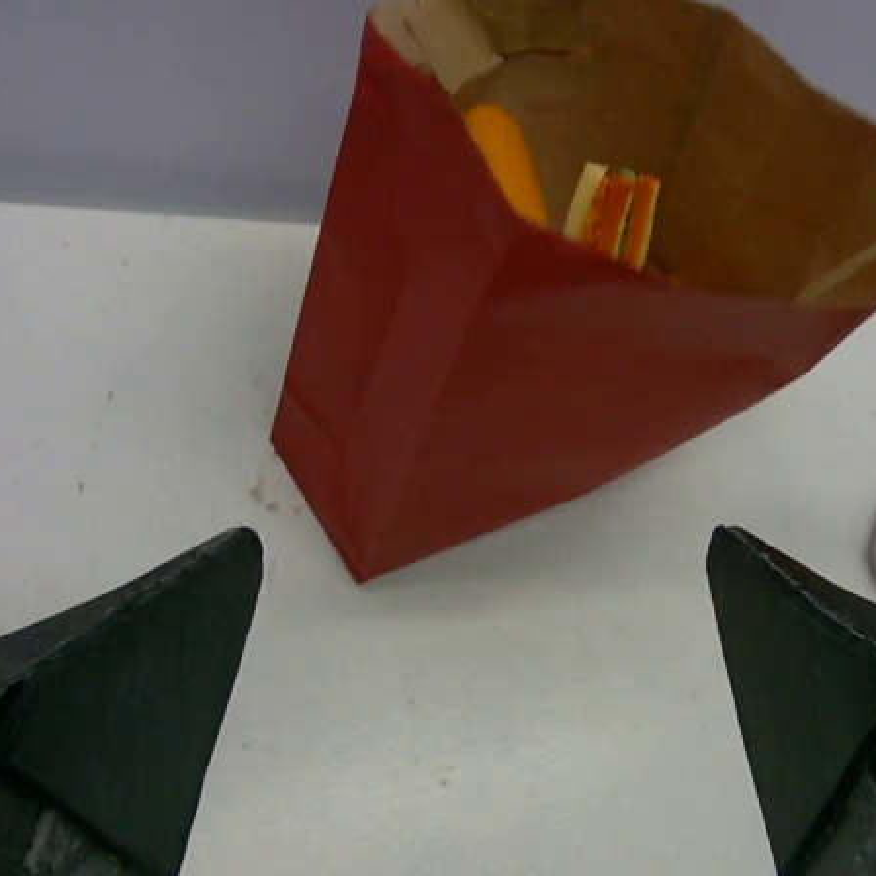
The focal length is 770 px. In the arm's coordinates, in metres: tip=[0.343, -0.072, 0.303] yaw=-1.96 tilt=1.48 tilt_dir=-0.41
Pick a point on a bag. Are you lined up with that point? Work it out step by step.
Bag: pixel (487, 368)
Where the gripper would land if it went straight down: (349, 801)
Error right in the picture ~ 0.018 m
Error up in the picture ~ 0.127 m
Picture right, in the arm's axes = (cos(yaw), sin(yaw)) = (cos(-1.96), sin(-1.96)) = (-0.379, -0.925)
Picture up, in the arm's axes = (-sin(yaw), cos(yaw)) = (0.925, -0.379)
Move = error right * picture right + error up * picture up = 0.018 * (-0.379, -0.925) + 0.127 * (0.925, -0.379) = (0.111, -0.065) m
New position = tip + move = (0.343, -0.072) + (0.111, -0.065) = (0.454, -0.137) m
Length of the move = sqrt(0.111**2 + (-0.065)**2) = 0.129 m
Lined up (within 0.02 m)? 0.129 >= 0.02, so no
